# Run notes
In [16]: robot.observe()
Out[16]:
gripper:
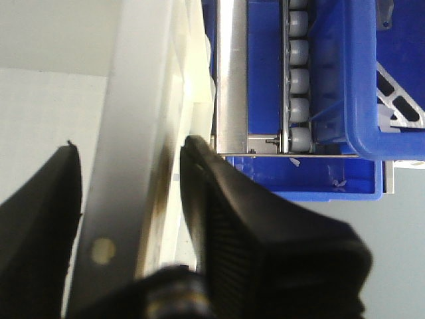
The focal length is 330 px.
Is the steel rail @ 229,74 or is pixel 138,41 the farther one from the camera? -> The steel rail @ 229,74 is more distant.
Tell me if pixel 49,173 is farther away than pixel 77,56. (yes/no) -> No
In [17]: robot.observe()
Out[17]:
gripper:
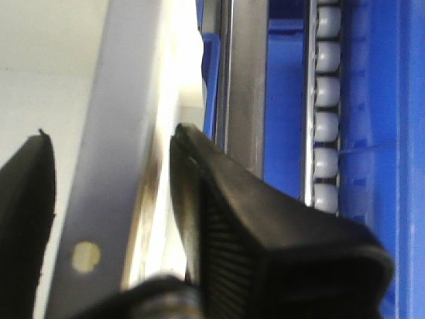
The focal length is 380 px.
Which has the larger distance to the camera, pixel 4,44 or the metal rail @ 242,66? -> The metal rail @ 242,66.
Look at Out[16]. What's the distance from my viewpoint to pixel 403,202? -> Close to 40.2 inches.
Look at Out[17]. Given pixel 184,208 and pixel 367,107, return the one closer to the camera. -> That's pixel 184,208.
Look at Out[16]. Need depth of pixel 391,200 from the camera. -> I'd estimate 40.5 inches.
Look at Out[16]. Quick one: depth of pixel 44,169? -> It's 3.8 inches away.
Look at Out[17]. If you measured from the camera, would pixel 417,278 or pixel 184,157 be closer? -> Pixel 184,157 is closer.
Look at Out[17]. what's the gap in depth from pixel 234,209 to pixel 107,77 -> By about 1.0 inches.
